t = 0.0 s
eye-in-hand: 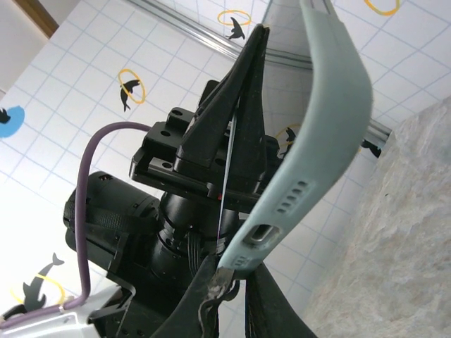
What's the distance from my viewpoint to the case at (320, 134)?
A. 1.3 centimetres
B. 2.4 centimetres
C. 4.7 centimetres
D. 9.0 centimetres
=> C. 4.7 centimetres
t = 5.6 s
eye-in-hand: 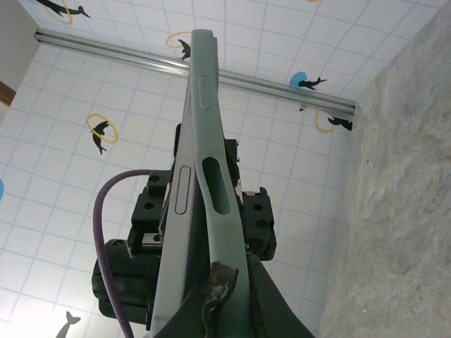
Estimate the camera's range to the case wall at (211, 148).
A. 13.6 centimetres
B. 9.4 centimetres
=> B. 9.4 centimetres
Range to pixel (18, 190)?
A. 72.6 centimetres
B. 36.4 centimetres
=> A. 72.6 centimetres
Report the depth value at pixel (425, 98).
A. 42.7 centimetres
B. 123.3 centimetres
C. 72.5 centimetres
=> A. 42.7 centimetres
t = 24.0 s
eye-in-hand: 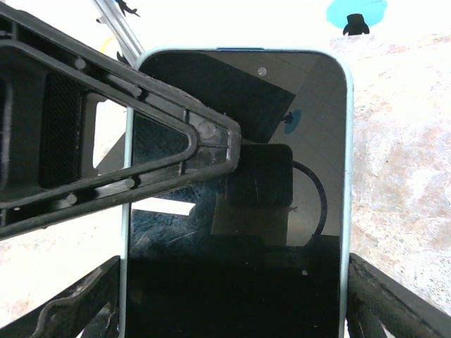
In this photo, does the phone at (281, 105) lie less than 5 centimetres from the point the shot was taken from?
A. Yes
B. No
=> B. No
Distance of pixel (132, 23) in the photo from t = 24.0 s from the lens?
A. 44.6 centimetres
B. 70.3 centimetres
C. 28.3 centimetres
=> B. 70.3 centimetres
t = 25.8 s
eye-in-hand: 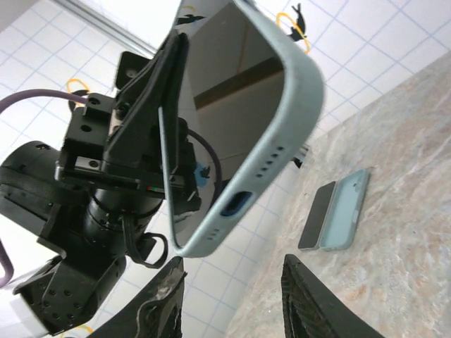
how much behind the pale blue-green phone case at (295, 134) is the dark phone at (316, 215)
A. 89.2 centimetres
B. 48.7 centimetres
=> B. 48.7 centimetres
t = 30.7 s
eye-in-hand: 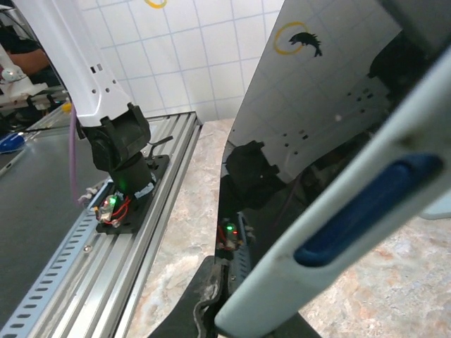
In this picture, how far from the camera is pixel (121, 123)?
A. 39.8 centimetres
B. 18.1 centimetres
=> A. 39.8 centimetres
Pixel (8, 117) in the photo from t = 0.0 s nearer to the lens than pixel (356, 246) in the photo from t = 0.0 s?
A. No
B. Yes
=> A. No
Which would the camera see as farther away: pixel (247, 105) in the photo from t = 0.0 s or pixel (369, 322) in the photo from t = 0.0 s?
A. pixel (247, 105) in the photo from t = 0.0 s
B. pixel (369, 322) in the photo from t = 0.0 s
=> B. pixel (369, 322) in the photo from t = 0.0 s
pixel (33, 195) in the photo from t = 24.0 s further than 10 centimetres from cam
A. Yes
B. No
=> B. No
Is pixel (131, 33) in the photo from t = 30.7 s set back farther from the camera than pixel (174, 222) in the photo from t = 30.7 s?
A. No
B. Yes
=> B. Yes
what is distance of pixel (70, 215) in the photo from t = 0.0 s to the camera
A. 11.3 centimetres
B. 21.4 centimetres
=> B. 21.4 centimetres
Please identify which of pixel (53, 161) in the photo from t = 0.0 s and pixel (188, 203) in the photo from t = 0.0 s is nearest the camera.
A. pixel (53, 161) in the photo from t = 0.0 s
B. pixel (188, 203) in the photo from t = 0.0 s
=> B. pixel (188, 203) in the photo from t = 0.0 s
